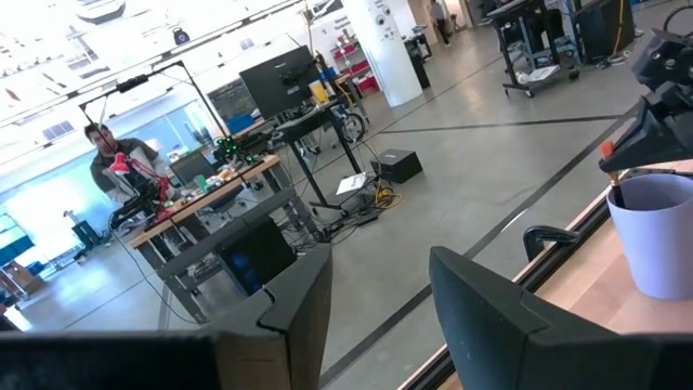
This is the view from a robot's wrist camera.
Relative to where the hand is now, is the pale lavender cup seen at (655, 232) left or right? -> right
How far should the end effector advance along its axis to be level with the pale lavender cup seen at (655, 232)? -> about 23.3 centimetres
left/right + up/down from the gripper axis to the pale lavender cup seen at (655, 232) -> right 30.9 centimetres; down 10.2 centimetres
